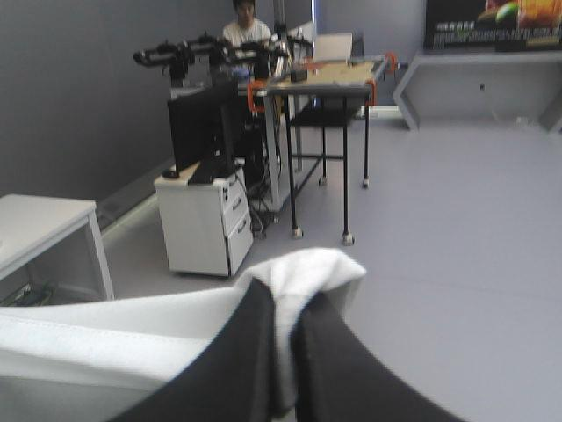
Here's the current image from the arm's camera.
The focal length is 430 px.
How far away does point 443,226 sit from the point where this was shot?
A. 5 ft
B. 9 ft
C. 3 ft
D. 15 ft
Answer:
B
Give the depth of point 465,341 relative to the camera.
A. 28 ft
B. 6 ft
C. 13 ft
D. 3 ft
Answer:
B
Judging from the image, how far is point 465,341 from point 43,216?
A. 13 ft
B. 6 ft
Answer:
B
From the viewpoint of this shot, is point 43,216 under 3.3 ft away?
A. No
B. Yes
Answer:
A
